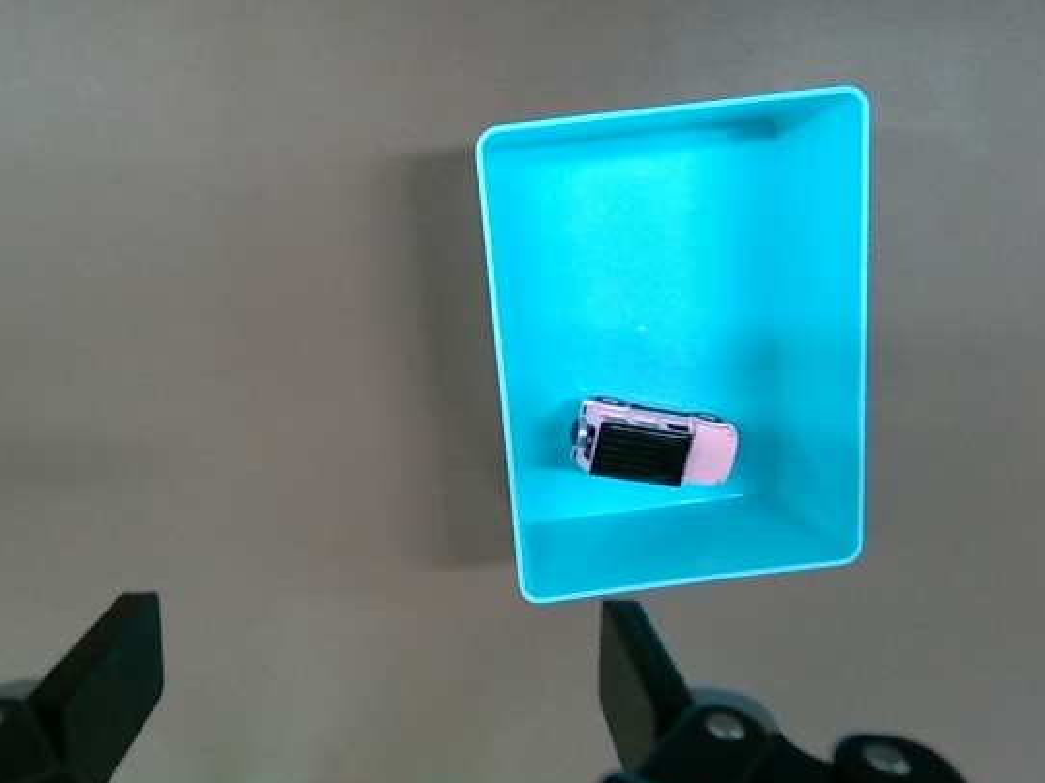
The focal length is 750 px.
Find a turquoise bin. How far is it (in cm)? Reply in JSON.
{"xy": [675, 250], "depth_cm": 57.0}
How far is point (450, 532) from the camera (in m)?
0.61
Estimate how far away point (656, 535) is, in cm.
57.7
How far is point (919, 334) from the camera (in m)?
0.59
